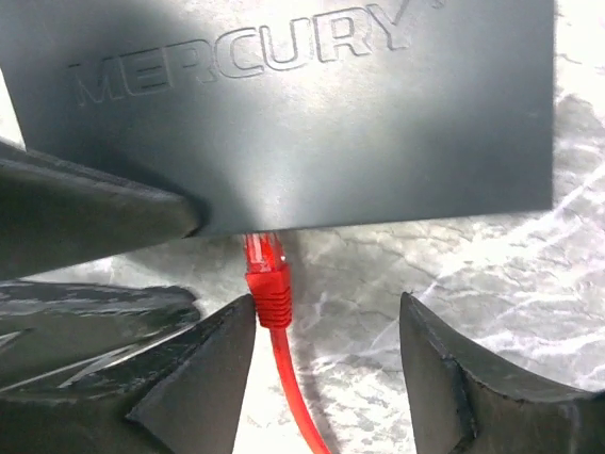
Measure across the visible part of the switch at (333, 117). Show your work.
Real size ≈ 15.8 cm
Edges: (17, 117), (552, 117)
Apparent size = 552 - 17 = 535 px
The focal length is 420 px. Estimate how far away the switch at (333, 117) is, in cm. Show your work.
Depth = focal length * real size / apparent size = 420 * 15.8 / 535 = 12.4 cm
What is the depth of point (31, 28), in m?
0.122
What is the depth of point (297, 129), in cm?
11.6
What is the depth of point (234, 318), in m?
0.123
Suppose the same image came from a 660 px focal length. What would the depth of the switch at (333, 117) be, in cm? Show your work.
Depth = focal length * real size / apparent size = 660 * 15.8 / 535 = 19.5 cm
